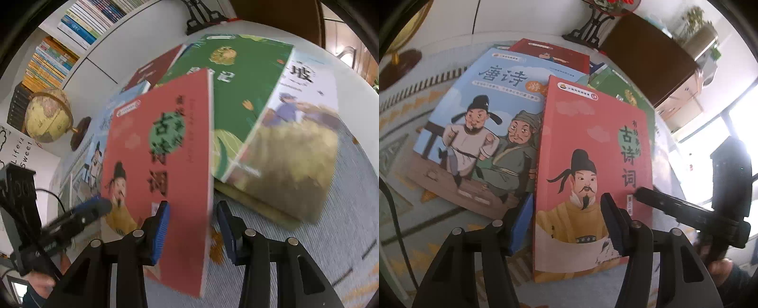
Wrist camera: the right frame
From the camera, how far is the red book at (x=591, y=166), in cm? 14.5
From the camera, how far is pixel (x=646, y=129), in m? 0.202
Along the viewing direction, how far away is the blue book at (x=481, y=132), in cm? 12.0
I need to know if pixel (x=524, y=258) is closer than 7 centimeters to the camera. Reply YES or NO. NO
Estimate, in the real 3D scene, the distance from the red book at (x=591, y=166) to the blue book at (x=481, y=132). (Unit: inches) 4.5
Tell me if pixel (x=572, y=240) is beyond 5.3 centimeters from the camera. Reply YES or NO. YES
